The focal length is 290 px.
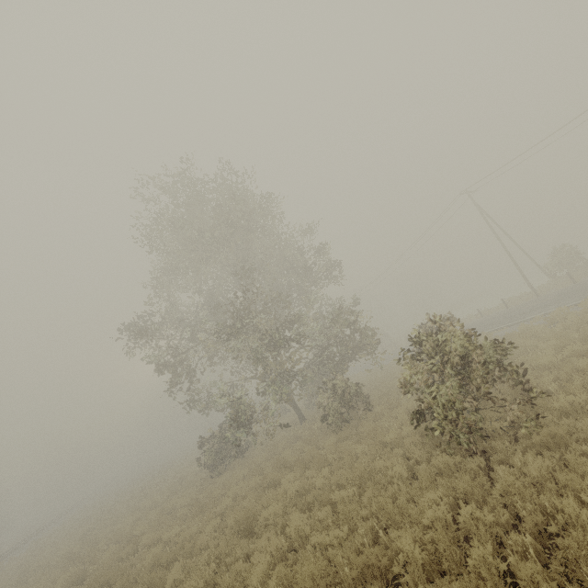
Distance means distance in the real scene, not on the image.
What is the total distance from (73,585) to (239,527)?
867 centimetres

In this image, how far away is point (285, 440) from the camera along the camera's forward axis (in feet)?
56.2

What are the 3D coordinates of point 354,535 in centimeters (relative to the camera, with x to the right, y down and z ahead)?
(122, 488, 595)

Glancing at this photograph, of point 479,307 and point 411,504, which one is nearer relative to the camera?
point 411,504

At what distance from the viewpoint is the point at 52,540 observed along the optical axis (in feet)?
79.6

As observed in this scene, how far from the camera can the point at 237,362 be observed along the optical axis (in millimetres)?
23875

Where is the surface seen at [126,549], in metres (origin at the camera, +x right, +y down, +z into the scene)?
(-6.77, 10.33, 11.88)

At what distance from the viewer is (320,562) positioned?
5547 millimetres

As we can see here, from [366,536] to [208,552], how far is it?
5.13 m

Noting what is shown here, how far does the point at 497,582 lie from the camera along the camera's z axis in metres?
4.00

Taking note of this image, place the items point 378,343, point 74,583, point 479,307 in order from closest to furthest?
1. point 74,583
2. point 378,343
3. point 479,307

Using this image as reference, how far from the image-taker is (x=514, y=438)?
22.8 ft

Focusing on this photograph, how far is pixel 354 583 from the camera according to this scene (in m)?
5.21

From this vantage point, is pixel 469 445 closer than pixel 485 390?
Yes

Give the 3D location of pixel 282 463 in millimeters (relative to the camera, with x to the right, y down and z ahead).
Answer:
(-507, 7486, 12984)

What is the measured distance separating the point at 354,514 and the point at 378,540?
0.70m

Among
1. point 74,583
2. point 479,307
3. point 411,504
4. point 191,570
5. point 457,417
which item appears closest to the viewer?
point 411,504

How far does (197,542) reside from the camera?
9312 millimetres

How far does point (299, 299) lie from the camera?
2420cm

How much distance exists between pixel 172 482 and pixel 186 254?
57.9ft

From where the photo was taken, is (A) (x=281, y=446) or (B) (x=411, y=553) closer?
(B) (x=411, y=553)
